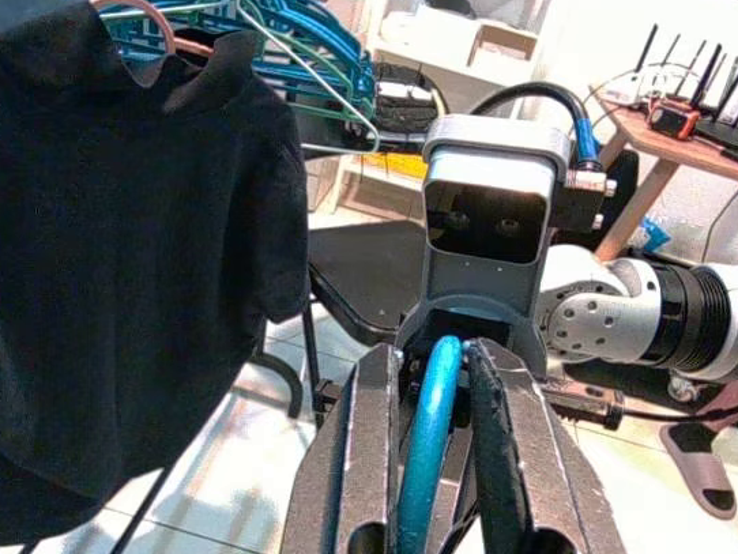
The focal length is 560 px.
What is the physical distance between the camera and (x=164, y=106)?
1.457ft

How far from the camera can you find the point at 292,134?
556 mm

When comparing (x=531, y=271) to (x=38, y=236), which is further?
(x=38, y=236)

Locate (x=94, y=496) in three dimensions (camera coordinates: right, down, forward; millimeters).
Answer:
(-269, 215, 541)

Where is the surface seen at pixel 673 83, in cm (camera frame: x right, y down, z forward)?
(78.8, -50.1, 140.8)

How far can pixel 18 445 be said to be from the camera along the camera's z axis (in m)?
0.45

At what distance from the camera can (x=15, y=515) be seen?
51.9 centimetres

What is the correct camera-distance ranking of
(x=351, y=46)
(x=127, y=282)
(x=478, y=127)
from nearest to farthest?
1. (x=478, y=127)
2. (x=127, y=282)
3. (x=351, y=46)

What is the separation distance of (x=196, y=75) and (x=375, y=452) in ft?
1.48

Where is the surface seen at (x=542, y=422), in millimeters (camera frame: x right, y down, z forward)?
(25, 21, 77)

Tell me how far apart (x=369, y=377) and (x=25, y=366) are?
43.9 cm

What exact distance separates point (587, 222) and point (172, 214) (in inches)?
15.66

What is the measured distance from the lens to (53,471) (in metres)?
0.49

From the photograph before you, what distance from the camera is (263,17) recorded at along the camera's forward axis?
603 mm

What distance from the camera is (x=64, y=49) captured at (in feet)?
1.25

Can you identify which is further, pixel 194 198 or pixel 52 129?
pixel 194 198

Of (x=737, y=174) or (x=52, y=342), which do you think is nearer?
(x=52, y=342)

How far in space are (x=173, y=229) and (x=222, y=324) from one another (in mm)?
142

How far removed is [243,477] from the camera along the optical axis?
994 mm

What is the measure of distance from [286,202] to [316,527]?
53.4cm

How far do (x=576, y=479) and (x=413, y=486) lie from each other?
26 millimetres

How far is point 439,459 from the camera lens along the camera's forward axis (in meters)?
0.09

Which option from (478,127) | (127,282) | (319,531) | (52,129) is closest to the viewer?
(319,531)
